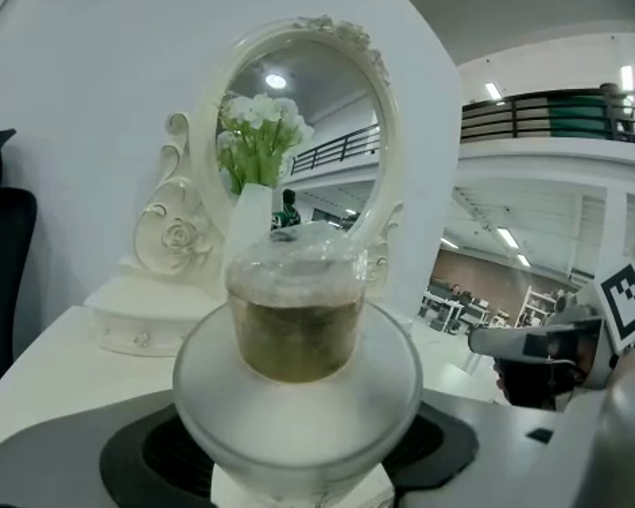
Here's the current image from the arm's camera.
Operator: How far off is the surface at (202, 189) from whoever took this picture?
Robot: The surface at (202, 189) appears at a camera distance of 33.5 cm.
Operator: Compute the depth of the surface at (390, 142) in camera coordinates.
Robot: Seen from the camera, the surface at (390, 142) lies at a depth of 56.2 cm.
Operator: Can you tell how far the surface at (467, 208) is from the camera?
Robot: The camera's distance to the surface at (467, 208) comes out to 352.6 cm.
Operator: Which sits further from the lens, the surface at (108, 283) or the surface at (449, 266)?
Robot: Between the surface at (449, 266) and the surface at (108, 283), the one lying at greater depth is the surface at (449, 266).
